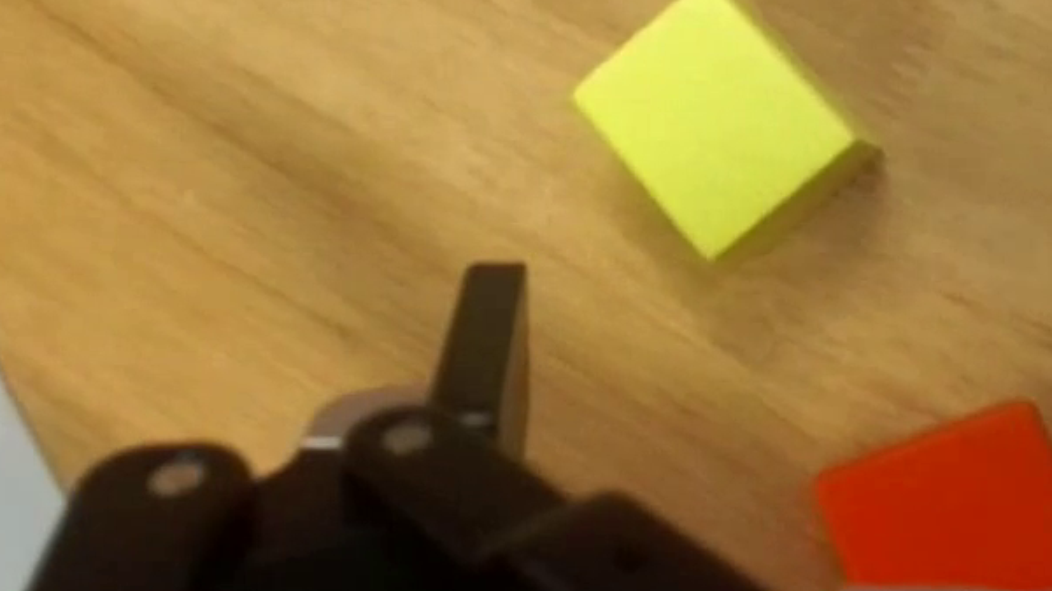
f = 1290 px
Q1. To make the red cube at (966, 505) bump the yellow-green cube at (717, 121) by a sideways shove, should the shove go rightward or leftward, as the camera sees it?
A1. leftward

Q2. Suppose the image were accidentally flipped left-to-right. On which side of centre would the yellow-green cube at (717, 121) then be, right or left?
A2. left

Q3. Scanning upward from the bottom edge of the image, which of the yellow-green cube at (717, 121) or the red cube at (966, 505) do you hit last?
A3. the yellow-green cube

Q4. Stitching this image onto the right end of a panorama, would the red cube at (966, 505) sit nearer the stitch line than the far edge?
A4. no

